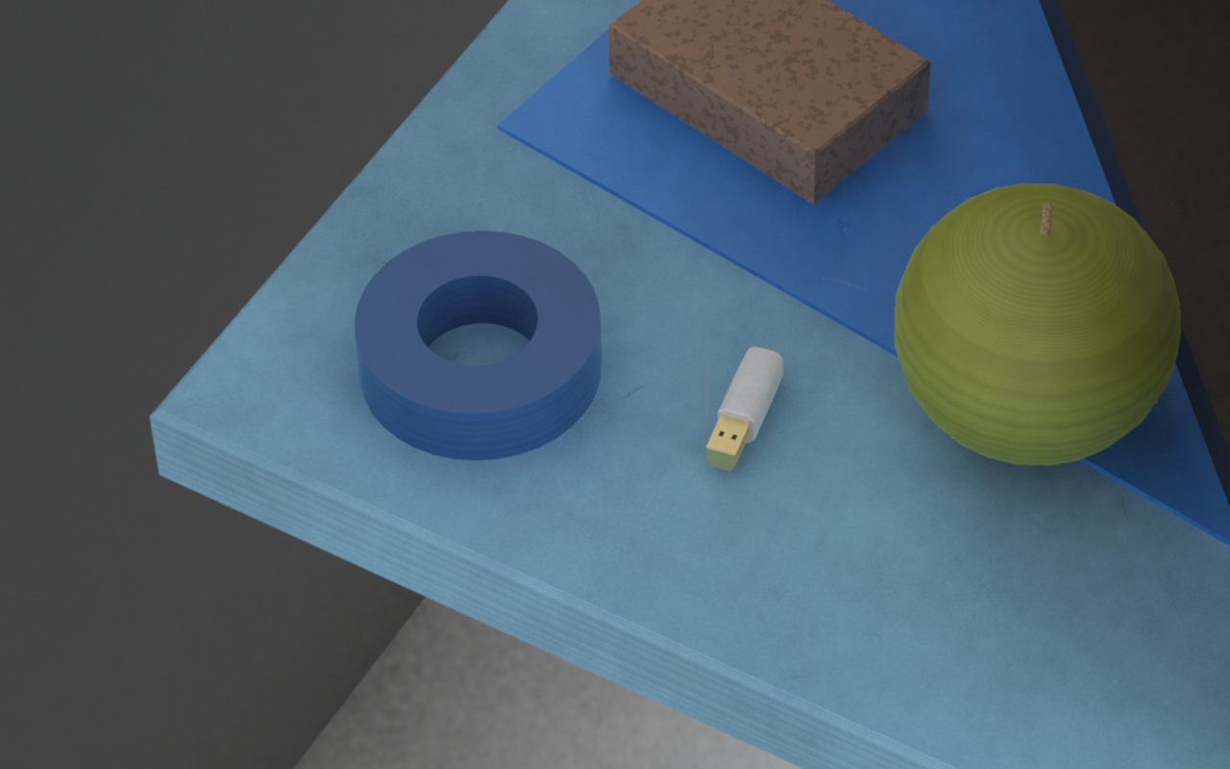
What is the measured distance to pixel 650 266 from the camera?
1.050 m

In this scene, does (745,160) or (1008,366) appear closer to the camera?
(1008,366)

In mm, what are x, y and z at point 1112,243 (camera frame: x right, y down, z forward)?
(125, -35, 962)

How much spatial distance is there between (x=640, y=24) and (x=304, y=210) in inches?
30.15

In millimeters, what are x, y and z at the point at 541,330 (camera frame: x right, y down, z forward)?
(-19, -14, 1010)

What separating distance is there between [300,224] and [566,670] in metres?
0.390

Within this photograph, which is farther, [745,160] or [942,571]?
[745,160]

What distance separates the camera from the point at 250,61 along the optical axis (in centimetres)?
172.4

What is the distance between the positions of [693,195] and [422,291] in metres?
0.090

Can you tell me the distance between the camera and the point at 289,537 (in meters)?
1.959

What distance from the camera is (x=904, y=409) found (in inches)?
39.94

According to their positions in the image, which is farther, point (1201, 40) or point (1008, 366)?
point (1201, 40)

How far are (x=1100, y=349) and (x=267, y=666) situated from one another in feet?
3.601

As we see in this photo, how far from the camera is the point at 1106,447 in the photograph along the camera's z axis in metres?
0.982

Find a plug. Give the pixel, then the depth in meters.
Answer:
(745, 407), 1.001 meters

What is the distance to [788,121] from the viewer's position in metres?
1.054

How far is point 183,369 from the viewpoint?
5.842 feet

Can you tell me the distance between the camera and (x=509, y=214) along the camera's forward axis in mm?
1064
